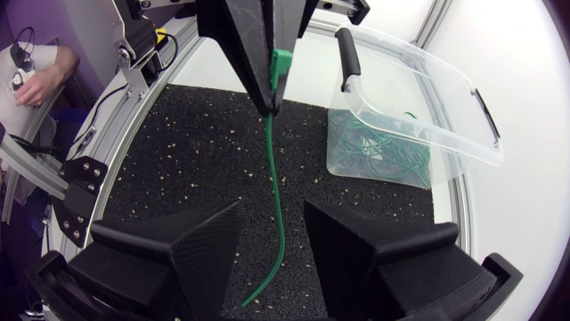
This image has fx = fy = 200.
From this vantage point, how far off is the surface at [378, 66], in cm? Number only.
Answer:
28.3
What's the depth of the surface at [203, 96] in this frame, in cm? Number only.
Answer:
37.6
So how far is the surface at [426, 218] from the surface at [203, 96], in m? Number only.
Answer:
0.488
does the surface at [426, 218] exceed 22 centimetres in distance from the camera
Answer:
Yes
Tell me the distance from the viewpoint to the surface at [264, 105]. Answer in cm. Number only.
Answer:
7.6
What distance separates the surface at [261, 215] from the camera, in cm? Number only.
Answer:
27.5
